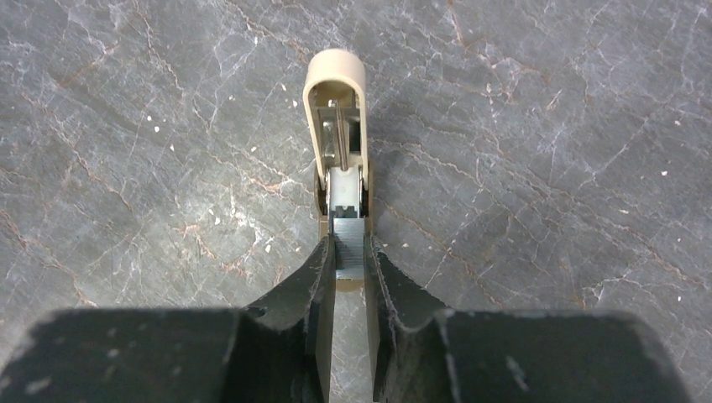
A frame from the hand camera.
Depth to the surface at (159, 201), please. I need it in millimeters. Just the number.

196

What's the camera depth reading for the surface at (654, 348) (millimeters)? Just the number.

32

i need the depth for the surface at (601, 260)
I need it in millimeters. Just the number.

182

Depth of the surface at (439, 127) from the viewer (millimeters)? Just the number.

187

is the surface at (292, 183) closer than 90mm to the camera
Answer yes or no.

No

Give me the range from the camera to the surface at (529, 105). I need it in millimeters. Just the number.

185

